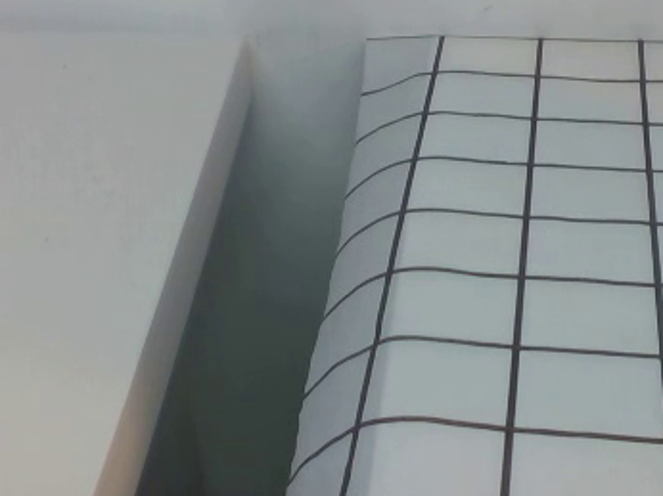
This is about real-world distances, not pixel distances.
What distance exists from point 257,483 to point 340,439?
404 millimetres

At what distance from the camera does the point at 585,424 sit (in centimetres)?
34.5

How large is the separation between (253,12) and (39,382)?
0.262m

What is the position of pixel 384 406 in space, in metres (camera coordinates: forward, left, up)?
(0.359, -0.016, -0.050)

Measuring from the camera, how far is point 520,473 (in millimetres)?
330

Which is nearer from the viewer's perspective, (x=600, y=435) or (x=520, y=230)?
(x=600, y=435)

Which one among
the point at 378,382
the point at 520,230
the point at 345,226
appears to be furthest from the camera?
the point at 345,226

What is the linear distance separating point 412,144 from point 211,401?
0.285m

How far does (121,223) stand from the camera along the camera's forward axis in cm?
45.4

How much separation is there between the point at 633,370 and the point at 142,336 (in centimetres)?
16.4

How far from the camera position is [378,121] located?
0.519m

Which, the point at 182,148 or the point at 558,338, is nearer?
the point at 558,338

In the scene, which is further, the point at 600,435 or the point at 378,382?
the point at 378,382

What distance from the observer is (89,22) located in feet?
1.961

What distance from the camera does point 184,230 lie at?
454 mm

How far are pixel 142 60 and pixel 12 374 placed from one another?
227mm

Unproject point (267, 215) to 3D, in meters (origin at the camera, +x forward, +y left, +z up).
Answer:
(0.643, 0.035, 0.018)

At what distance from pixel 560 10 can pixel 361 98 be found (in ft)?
0.352

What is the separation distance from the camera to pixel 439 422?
0.350m

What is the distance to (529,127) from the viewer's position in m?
0.496

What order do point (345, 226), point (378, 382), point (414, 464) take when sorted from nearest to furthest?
point (414, 464) < point (378, 382) < point (345, 226)

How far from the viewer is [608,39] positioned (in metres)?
0.561

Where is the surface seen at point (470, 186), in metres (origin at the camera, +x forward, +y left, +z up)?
(0.460, -0.055, 0.025)
